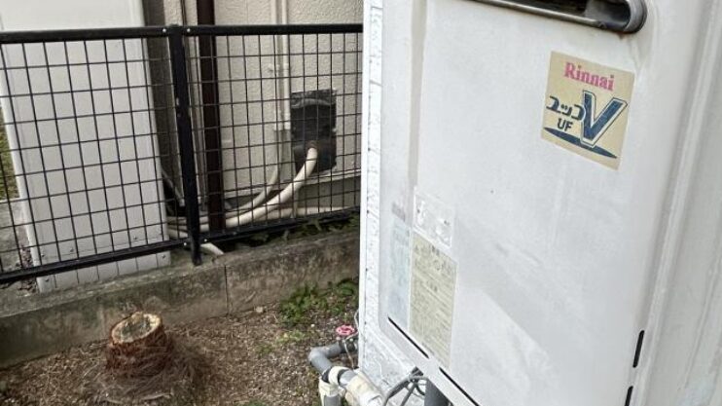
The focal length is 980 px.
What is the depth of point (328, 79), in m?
3.597
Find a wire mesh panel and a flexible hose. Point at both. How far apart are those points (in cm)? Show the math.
Wire mesh panel: at (274, 124), depth: about 350.9 cm
Flexible hose: at (270, 203), depth: about 352.6 cm
Gap in the image plane: about 28.3 cm
Depth gap = 352.6 - 350.9 = 1.7 cm
Straight-line distance = sqrt(gap in the image plane^2 + depth gap^2) = sqrt(28.3^2 + 1.7^2) = 28.4 cm
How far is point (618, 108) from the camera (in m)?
1.668
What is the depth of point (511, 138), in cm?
180.2
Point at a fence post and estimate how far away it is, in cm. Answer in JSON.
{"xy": [184, 136], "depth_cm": 314.6}
